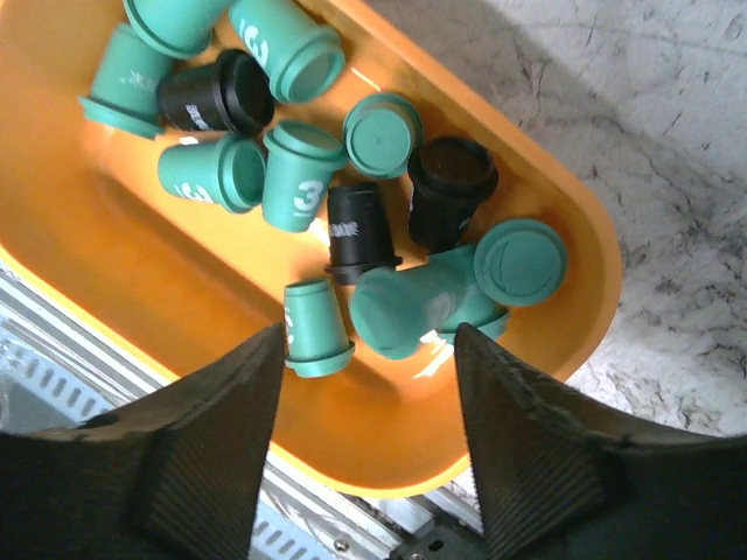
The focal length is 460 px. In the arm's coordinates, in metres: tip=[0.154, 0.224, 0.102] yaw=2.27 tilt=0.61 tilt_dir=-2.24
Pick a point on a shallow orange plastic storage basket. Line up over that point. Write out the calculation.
Shallow orange plastic storage basket: at (177, 279)
Where the gripper would land: (367, 318)
Offset right in the image ≈ -0.109 m
Offset up in the image ≈ -0.005 m (measured in the arm's xy plane; from this camera angle, the point appears above the landing spot)
Image right, in the arm's axes = (cos(yaw), sin(yaw)) = (cos(2.27), sin(2.27)) = (-0.644, 0.765)
Image up, in the arm's axes = (-sin(yaw), cos(yaw)) = (-0.765, -0.644)
Move = offset right * image right + offset up * image up = -0.109 * (-0.644, 0.765) + (-0.005) * (-0.765, -0.644) = (0.074, -0.080) m
Target = tip + move = (0.154, 0.224) + (0.074, -0.080) = (0.228, 0.144) m
Length of the move = sqrt(0.074^2 + (-0.080)^2) = 0.109 m
Lined up already (within 0.02 m)? 0.109 >= 0.02, so no
